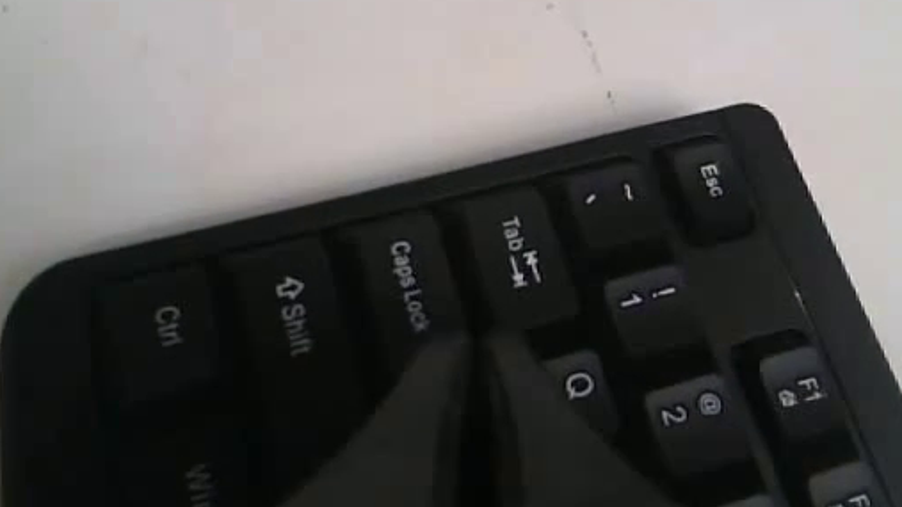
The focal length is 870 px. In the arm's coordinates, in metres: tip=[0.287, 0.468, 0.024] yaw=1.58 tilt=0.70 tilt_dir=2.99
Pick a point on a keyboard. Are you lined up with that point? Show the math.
Keyboard: pixel (185, 372)
Spot straight below the gripper: (435, 450)
Error right in the image ≈ -0.041 m
Error up in the image ≈ 0.009 m
Image right, in the arm's axes = (cos(yaw), sin(yaw)) = (cos(1.58), sin(1.58)) = (-0.009, 1.000)
Image up, in the arm's axes = (-sin(yaw), cos(yaw)) = (-1.000, -0.009)
Move = error right × image right + error up × image up = -0.041 × (-0.009, 1.000) + 0.009 × (-1.000, -0.009) = (-0.009, -0.041) m
Target = tip + move = (0.287, 0.468) + (-0.009, -0.041) = (0.278, 0.427) m
Length of the move = √((-0.009)² + (-0.041)²) = 0.042 m
Lined up (within 0.02 m)? 0.042 ≥ 0.02, so no
